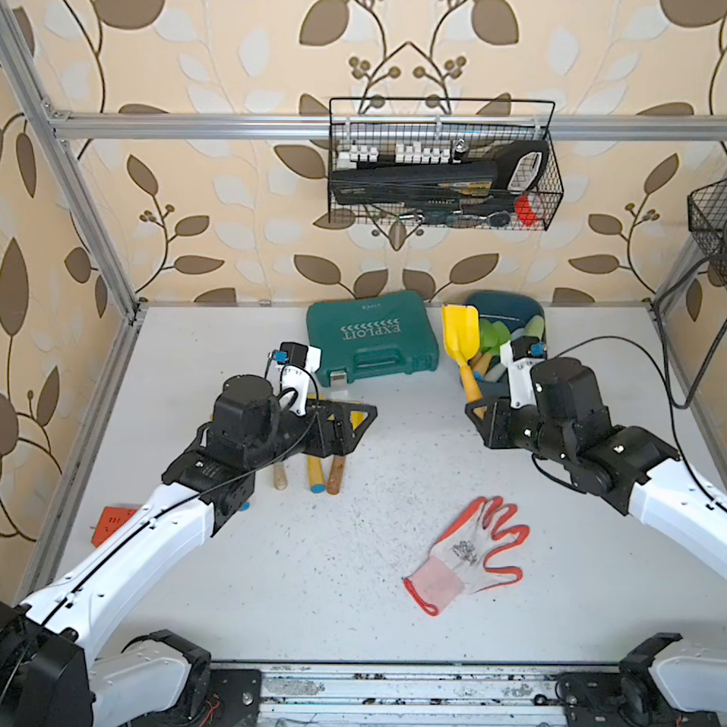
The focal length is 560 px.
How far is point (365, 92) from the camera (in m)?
0.907
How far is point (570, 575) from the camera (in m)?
0.865
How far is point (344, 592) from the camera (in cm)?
85.3
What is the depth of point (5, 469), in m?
0.861
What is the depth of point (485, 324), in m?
1.194
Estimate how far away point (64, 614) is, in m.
0.435
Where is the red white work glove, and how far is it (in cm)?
(455, 567), 86.1 cm
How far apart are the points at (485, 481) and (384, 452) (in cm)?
18.3
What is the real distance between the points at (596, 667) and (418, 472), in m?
0.381
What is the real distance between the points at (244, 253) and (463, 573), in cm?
74.4
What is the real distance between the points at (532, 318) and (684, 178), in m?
0.362
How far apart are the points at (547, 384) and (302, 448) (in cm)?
30.5
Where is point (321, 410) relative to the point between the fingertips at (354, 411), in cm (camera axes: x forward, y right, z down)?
-9.9, -3.9, -1.0
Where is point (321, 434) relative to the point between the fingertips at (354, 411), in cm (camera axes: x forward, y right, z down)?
-10.1, -3.9, 2.0
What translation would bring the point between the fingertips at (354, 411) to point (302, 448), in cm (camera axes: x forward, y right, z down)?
-8.7, -6.4, 3.9
